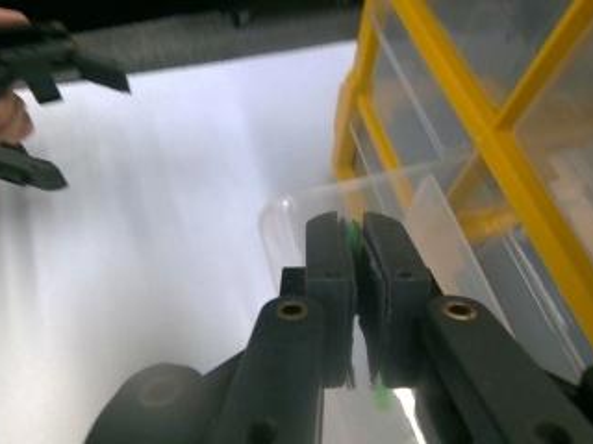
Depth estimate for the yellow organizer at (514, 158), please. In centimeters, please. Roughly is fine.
Roughly 15 centimeters.
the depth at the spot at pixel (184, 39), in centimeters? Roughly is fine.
Roughly 132 centimeters.
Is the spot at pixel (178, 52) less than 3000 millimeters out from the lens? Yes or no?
Yes.
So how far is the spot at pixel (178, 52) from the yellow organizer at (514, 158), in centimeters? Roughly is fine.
Roughly 133 centimeters.
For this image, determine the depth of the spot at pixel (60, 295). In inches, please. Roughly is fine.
Roughly 14 inches.
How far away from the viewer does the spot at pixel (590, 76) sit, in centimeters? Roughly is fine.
Roughly 12 centimeters.
